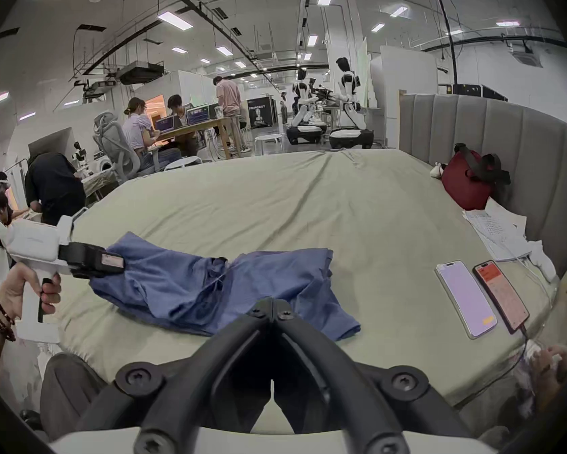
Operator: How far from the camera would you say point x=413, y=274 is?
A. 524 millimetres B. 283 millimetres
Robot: B.
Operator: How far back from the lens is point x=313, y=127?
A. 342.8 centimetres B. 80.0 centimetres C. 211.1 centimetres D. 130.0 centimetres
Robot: A.
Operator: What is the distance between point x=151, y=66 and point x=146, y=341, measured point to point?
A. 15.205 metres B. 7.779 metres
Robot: B.
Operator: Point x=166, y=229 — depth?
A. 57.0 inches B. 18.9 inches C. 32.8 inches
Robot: B.
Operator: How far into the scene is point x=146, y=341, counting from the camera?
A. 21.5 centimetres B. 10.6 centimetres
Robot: A.
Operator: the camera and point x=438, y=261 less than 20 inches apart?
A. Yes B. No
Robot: A.
